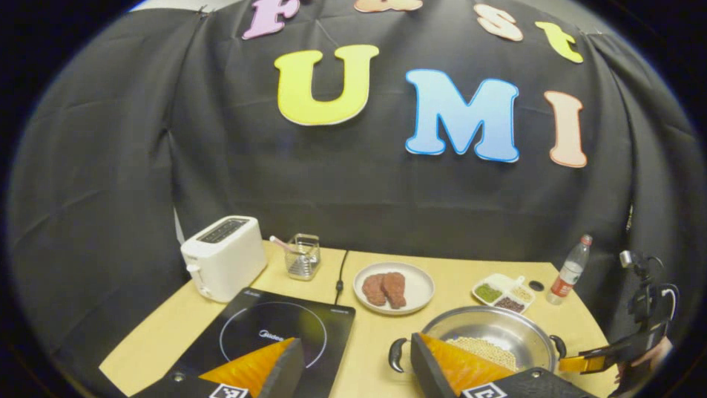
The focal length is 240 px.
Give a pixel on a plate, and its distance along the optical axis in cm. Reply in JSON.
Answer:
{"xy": [394, 288], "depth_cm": 55.0}

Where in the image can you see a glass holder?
(303, 255)

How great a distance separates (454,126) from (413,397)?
30.58 inches

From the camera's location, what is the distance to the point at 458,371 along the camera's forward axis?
0.263ft

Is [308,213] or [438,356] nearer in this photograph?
[438,356]

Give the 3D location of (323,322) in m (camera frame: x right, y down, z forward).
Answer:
(-0.062, 0.281, 0.416)

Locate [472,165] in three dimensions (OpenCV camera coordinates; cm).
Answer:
(37.6, -12.8, 68.1)

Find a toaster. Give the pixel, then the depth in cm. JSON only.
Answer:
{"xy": [223, 255], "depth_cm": 49.1}

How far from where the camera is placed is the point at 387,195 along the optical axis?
761 millimetres

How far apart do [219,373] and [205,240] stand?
53.4 cm

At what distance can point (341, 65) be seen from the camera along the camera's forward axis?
664 mm

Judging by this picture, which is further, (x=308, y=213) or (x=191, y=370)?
(x=308, y=213)

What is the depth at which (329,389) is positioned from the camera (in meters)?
0.253

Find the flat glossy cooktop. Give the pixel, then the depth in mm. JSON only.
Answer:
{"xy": [276, 324], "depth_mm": 402}

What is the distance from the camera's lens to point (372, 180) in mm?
758

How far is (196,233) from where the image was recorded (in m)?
0.956

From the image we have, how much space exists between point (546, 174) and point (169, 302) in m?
1.291

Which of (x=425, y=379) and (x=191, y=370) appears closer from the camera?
(x=425, y=379)

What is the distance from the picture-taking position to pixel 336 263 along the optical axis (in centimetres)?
71.5

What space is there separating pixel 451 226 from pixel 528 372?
0.737 metres

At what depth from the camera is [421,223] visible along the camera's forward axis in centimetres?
76.5
